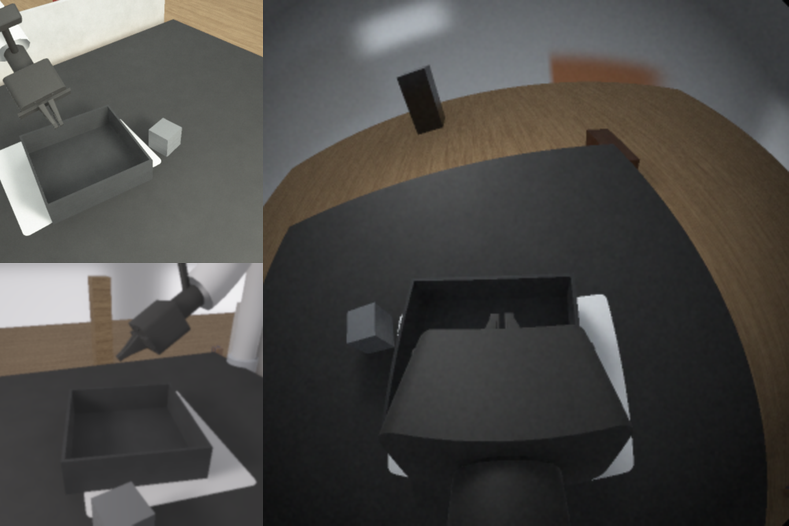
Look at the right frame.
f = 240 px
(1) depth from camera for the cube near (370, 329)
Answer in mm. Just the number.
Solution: 269
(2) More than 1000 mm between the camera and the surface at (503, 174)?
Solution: No
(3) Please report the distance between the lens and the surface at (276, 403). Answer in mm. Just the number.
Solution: 222
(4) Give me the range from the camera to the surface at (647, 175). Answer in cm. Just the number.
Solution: 171.9
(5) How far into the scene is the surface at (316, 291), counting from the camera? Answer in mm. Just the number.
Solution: 373
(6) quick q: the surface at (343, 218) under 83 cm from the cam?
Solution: Yes
